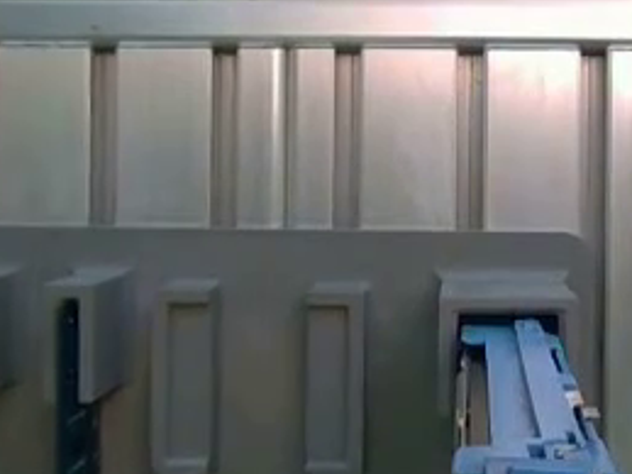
- For this image, determine the depth of pixel (81, 338). In inches, please. Digits only.
= 11.8
- Estimate depth: pixel (101, 321). In inches, please. Digits only.
= 11.9
- ok so pixel (484, 321) and pixel (125, 84), which one is further away from the camera in this shot
= pixel (125, 84)
- Please report the distance between the lens and pixel (323, 84). In inches, please. Digits only.
= 12.2
- What's the z-distance of pixel (272, 169) from the camera? In inches, please. Digits only.
= 12.4
- Pixel (120, 318) is how far from the camera? In inches, please. Digits only.
= 12.3
